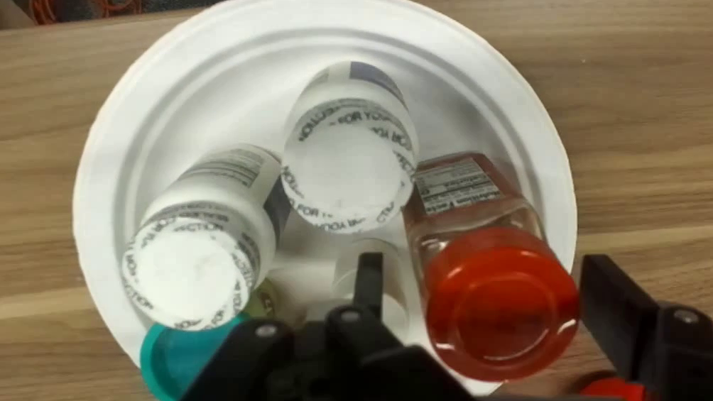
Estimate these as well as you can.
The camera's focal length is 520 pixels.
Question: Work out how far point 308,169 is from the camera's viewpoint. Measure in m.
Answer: Close to 0.15 meters.

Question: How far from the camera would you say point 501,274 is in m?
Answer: It's roughly 0.14 meters from the lens.

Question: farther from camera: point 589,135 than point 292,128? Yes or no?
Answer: Yes.

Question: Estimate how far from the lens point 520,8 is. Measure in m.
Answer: Approximately 0.22 meters.

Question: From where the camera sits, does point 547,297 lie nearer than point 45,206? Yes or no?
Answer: Yes.

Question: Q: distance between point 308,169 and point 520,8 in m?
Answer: About 0.13 meters, straight-line.

